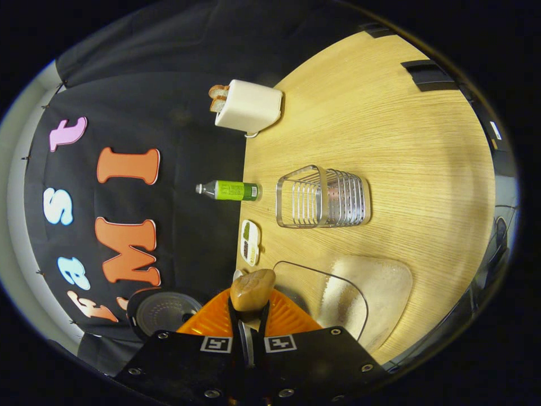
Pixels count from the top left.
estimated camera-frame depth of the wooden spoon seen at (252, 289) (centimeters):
10.1
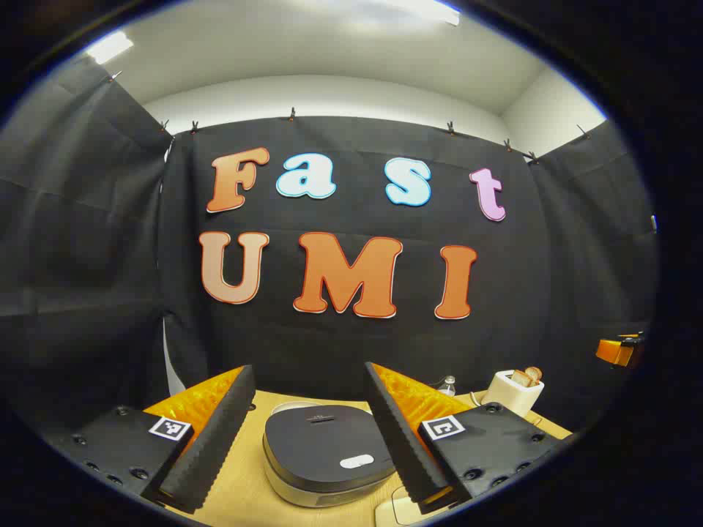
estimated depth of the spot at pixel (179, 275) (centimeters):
82.6
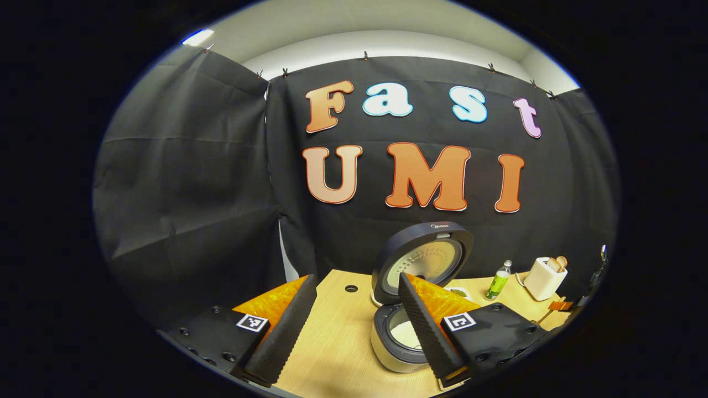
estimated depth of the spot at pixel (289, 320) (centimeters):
7.7
